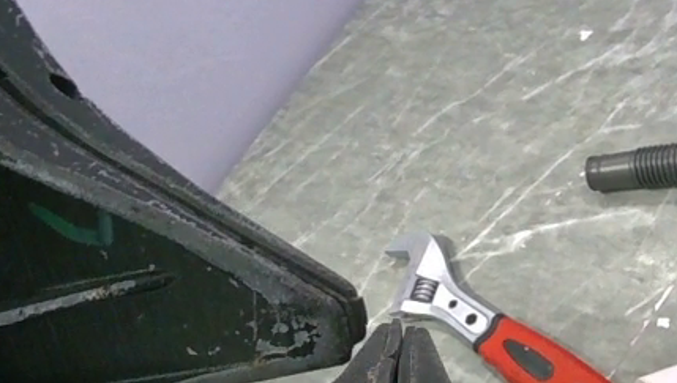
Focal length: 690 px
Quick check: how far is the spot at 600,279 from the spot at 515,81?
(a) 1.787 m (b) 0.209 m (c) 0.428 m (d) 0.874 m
(b)
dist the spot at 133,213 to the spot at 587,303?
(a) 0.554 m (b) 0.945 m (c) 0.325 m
(c)
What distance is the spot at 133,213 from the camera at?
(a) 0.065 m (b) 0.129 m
(b)
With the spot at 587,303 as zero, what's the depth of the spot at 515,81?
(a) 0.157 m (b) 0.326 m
(a)
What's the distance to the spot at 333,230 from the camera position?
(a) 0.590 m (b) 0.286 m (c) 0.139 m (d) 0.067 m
(a)
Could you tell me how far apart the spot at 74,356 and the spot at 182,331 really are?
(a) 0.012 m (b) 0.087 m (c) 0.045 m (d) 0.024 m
(d)
